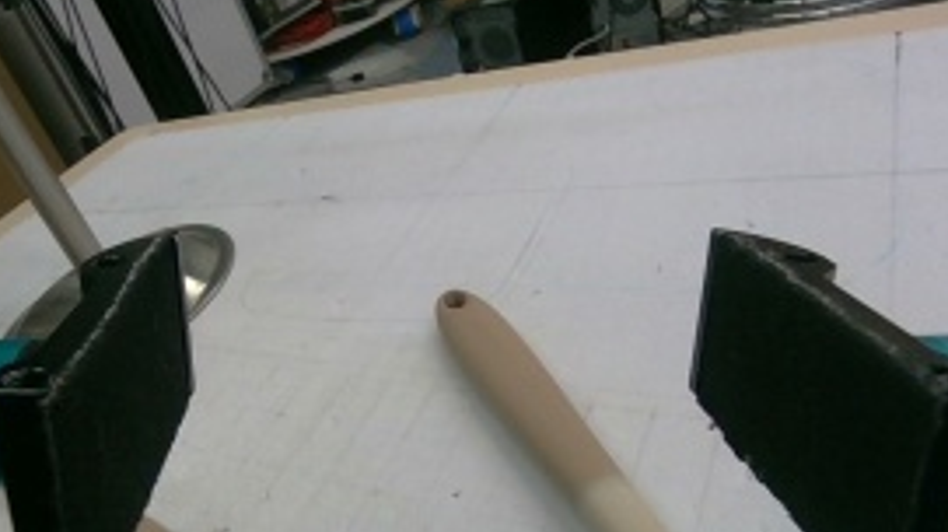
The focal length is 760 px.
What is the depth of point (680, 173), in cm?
33.4
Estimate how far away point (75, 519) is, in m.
0.070
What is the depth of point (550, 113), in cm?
43.1
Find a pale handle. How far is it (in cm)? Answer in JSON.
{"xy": [515, 383], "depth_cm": 24.0}
